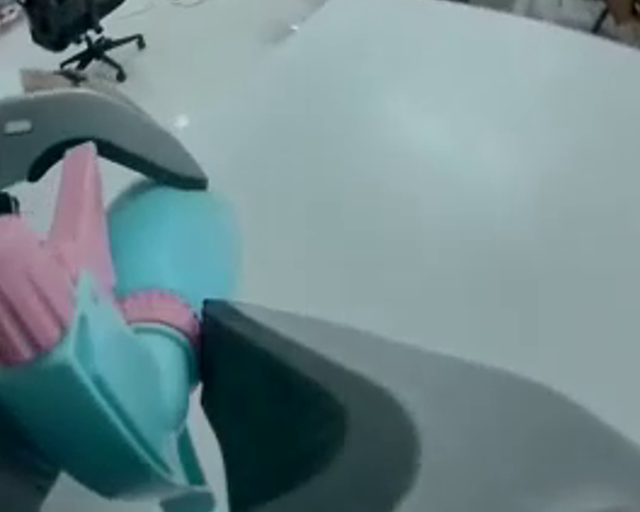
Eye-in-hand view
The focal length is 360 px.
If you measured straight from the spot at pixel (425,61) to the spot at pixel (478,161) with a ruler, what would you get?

I'd say 17.3 cm.

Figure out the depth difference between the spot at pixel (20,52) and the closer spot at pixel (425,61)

About 159.6 cm further away.

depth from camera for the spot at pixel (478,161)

Roughly 39.2 cm from the viewpoint.

